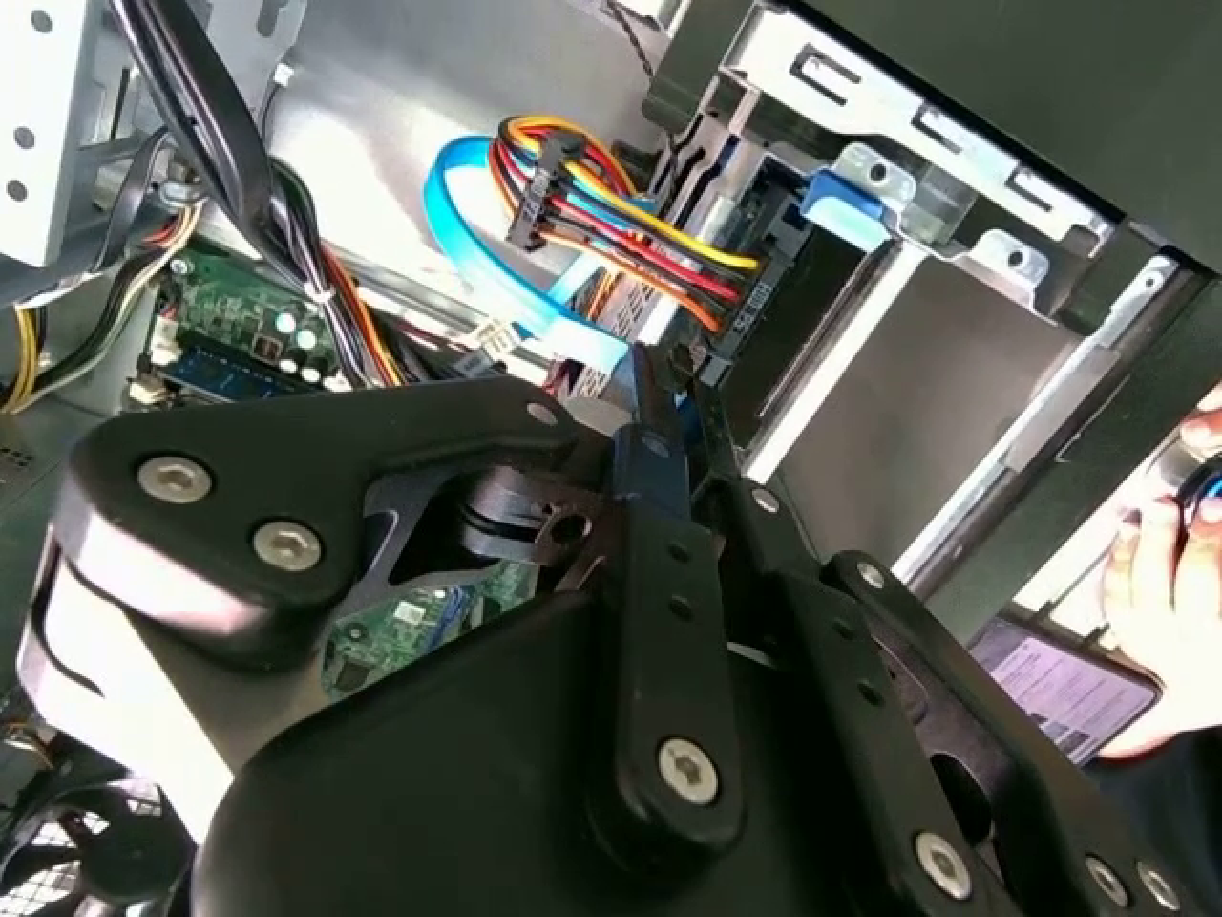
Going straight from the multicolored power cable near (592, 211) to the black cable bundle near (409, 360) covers 12.3 cm.
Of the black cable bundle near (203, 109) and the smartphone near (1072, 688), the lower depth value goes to the black cable bundle.
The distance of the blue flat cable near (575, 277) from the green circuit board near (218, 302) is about 15.0 cm.
